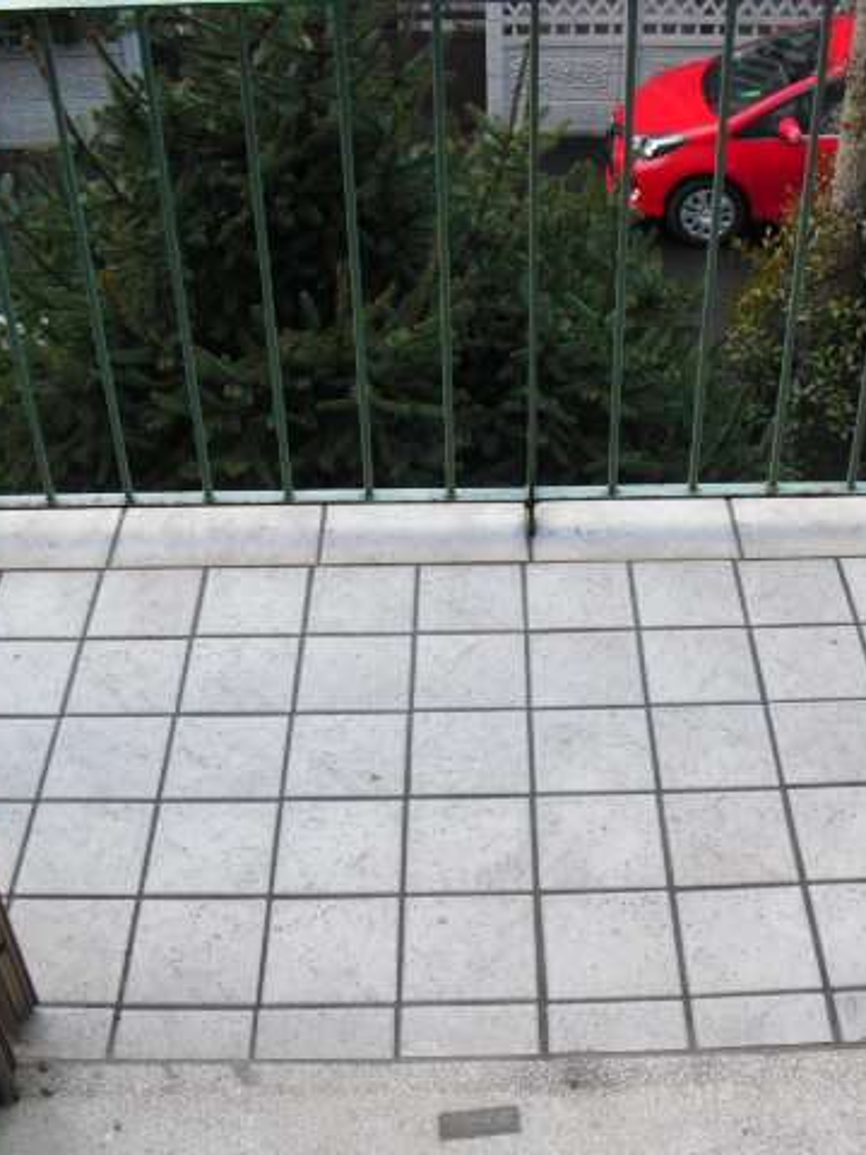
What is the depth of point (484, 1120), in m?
1.797
